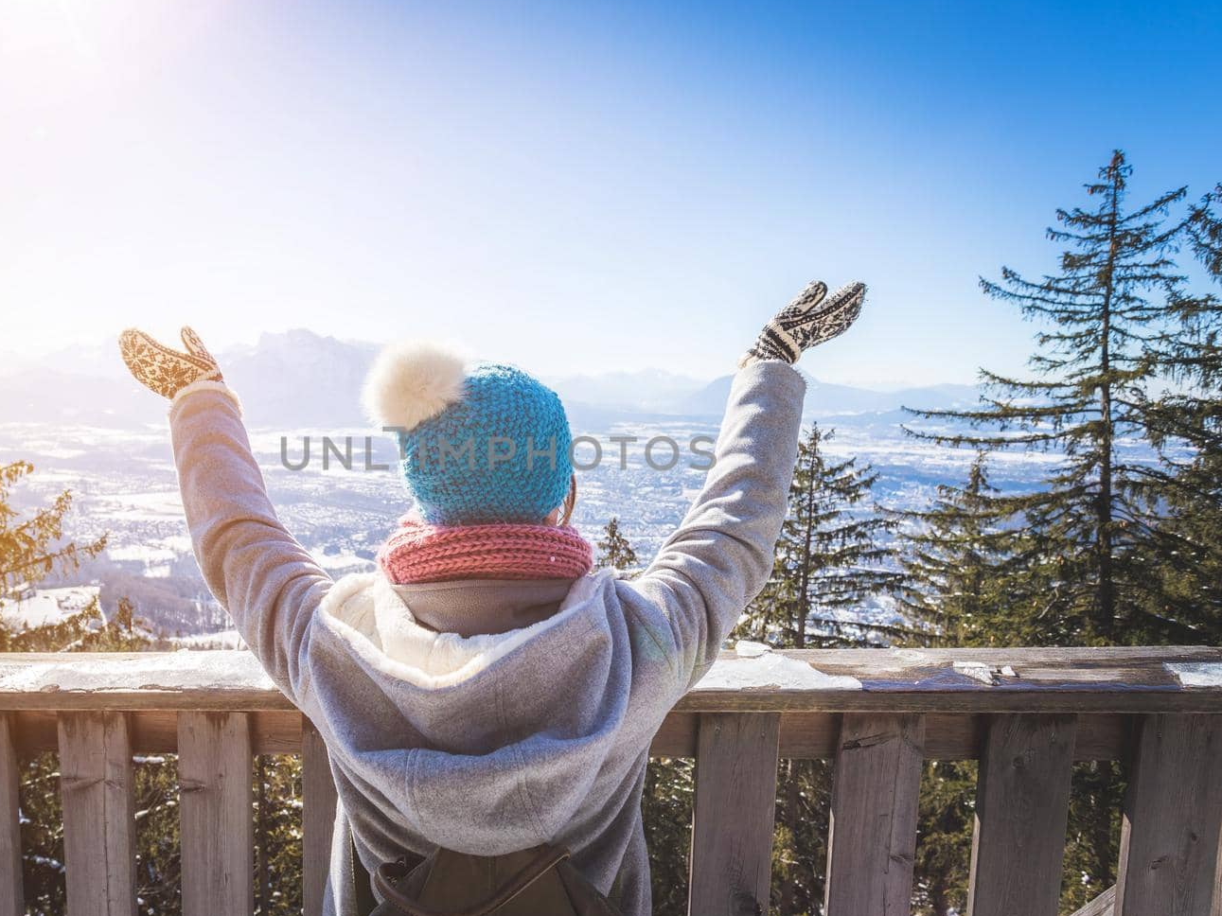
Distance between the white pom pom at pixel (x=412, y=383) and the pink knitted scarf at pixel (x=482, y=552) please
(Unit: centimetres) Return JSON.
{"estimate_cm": 18.2}
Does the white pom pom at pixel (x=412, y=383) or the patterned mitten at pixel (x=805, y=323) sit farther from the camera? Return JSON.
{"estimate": "patterned mitten"}
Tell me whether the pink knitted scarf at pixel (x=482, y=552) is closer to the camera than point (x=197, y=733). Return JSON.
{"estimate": true}
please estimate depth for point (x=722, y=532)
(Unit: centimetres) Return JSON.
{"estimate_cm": 91.2}
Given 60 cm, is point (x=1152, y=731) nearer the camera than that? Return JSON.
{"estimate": false}
